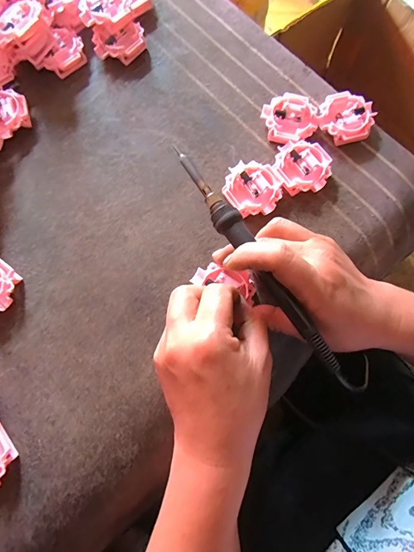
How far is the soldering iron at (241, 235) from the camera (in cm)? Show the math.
Edges: (176, 153), (369, 374)
True size across the line of sight ≈ 22.4 cm
Size in the image = √((369 - 176)² + (374 - 153)²) = 293 px
Focal length ≈ 330 px
Depth = focal length · true size / size in the image = 330 · 22.4 / 293 = 25.2 cm
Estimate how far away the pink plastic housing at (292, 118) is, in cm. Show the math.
Edges: (260, 117), (317, 117)
True size across the line of sight ≈ 5.8 cm
Size in the image = 317 - 260 = 57 px
Depth = focal length · true size / size in the image = 330 · 5.8 / 57 = 33.6 cm
